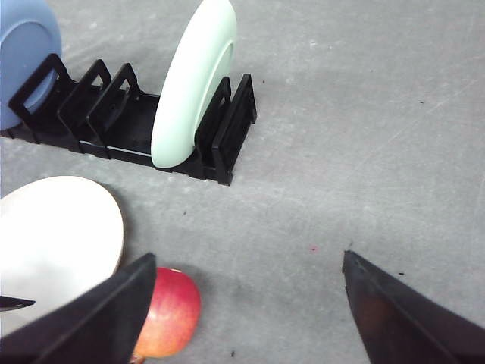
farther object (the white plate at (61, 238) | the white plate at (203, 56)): The white plate at (61, 238)
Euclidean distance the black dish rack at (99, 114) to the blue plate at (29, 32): 13.9 cm
